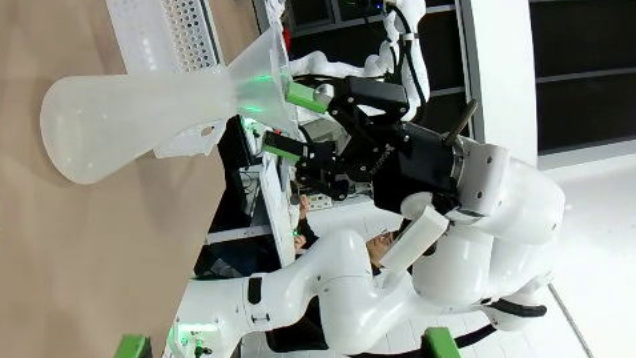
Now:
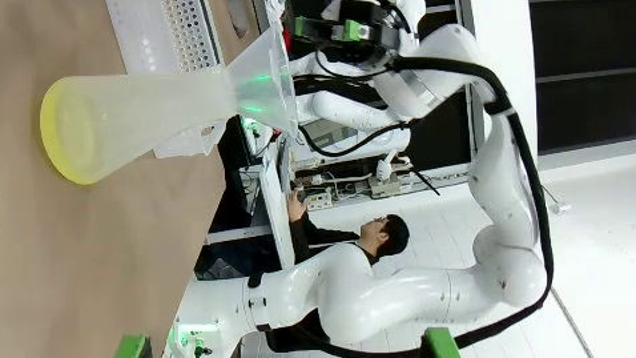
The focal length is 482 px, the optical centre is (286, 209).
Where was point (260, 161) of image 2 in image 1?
[260, 161]
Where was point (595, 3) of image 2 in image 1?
[595, 3]
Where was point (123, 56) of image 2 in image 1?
[122, 56]
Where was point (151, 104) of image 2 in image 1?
[150, 104]
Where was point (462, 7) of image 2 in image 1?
[462, 6]
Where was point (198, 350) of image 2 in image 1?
[198, 350]
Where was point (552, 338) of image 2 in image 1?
[552, 338]
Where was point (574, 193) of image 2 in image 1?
[574, 193]
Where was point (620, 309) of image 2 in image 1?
[620, 309]
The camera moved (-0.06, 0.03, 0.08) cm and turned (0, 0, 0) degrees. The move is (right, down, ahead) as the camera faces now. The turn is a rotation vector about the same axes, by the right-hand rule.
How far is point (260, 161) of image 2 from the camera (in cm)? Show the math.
Same point in image 1: (260, 161)
Lens distortion: small
Without the rotation = (260, 161) rotated by (0, 0, 0) degrees = (260, 161)
Parallax in x = 260 - 260 = 0 px, too small to triangulate
Depth ≈ 203.2 cm
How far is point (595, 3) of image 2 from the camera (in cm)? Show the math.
Same point in image 1: (595, 3)
Lens distortion: too large to triangulate
Depth ≈ 389.3 cm
